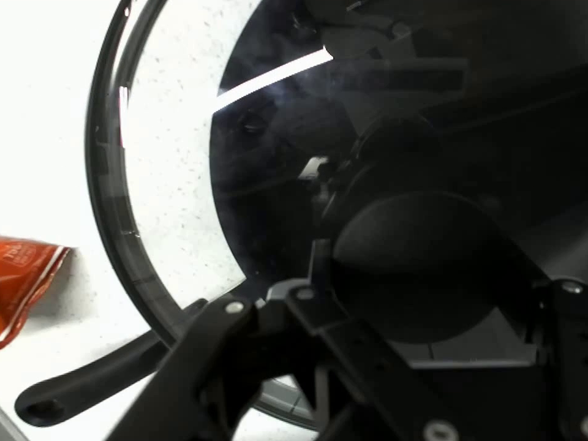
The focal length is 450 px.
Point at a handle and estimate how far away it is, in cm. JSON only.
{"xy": [92, 377], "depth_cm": 28.5}
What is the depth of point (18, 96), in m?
0.292
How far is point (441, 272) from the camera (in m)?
0.146
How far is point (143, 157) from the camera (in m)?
0.307
